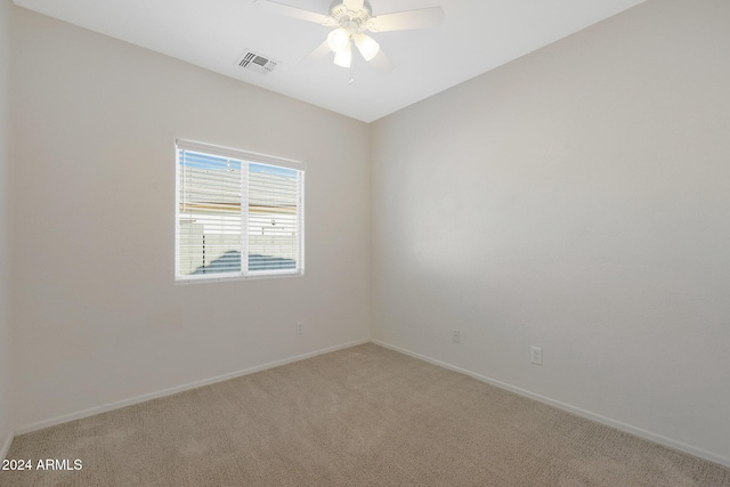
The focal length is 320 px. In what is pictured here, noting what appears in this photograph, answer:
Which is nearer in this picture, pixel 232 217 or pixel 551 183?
pixel 551 183

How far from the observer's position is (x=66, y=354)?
2164 millimetres

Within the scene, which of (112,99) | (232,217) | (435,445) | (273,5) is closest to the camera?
(273,5)

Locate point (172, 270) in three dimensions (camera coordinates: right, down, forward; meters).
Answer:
(-1.56, 0.22, 2.58)

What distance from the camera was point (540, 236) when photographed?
98.3 inches

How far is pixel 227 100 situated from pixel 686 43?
328 centimetres

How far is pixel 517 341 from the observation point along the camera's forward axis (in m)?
2.62

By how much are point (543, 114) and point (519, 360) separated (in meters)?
1.98

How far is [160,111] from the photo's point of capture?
2.52m

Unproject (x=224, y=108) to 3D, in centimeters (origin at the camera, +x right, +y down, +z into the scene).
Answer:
(-126, -120, 284)

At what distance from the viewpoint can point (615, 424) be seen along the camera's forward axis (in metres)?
2.12

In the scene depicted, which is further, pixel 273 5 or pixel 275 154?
pixel 275 154

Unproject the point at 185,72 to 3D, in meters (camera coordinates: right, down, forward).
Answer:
(-1.50, -1.42, 2.64)

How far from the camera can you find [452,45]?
7.88 feet

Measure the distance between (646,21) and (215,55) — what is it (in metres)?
3.03

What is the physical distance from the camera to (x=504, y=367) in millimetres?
2709

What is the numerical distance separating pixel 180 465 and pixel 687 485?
266 cm

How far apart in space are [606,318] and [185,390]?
10.6 ft

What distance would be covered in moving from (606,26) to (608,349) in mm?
2192

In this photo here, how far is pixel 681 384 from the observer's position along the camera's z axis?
1.90m

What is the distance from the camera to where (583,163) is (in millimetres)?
2268

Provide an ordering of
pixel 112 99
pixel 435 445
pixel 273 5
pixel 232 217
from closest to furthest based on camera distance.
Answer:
pixel 273 5 < pixel 435 445 < pixel 112 99 < pixel 232 217

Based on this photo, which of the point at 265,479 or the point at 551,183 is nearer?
the point at 265,479
